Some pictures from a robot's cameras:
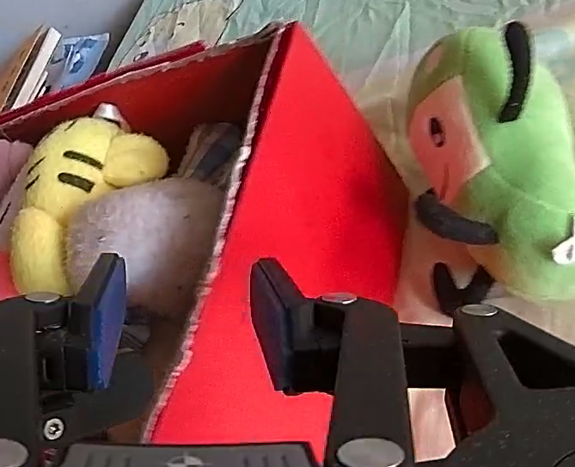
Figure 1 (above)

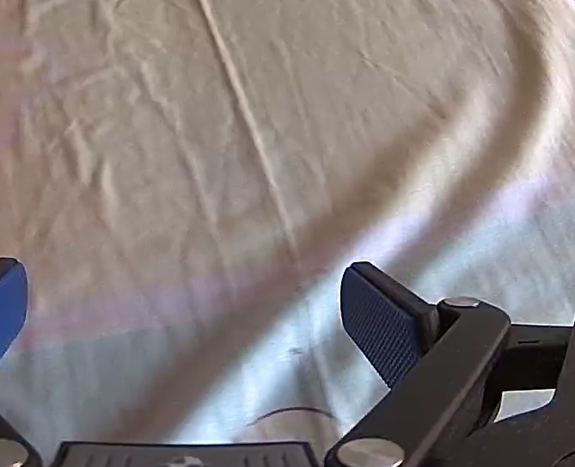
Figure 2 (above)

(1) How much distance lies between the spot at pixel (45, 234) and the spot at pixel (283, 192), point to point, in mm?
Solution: 95
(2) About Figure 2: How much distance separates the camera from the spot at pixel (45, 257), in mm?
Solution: 233
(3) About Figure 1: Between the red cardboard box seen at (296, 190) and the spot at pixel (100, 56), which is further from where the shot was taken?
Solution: spot at pixel (100, 56)
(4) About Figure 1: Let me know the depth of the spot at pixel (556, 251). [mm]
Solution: 222
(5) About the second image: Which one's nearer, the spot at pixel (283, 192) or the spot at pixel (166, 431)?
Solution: spot at pixel (166, 431)
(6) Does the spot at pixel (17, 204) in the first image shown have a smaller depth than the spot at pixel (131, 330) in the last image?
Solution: no
